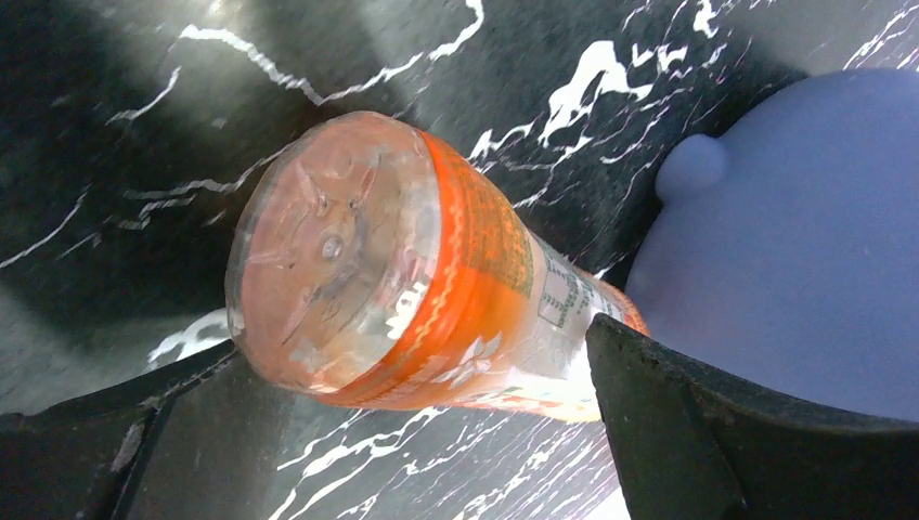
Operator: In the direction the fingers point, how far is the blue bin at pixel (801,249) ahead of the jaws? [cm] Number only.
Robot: 3.8
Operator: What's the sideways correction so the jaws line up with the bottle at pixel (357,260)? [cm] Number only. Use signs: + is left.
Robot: 1.7
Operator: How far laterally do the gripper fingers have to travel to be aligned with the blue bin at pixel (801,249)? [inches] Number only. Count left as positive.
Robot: -5.4
